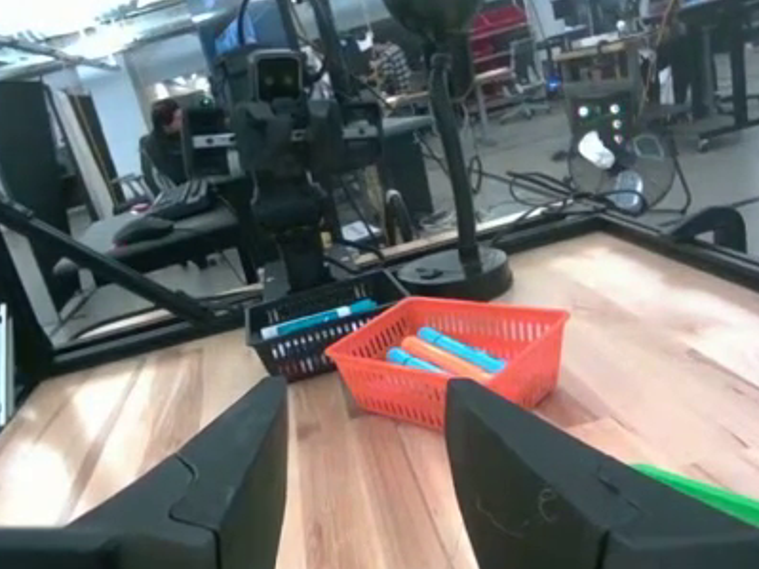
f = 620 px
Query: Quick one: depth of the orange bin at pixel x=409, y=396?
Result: About 440 mm.
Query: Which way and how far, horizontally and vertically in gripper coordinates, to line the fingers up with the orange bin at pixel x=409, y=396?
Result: Right 60 mm, down 169 mm.
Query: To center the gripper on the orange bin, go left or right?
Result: Right!
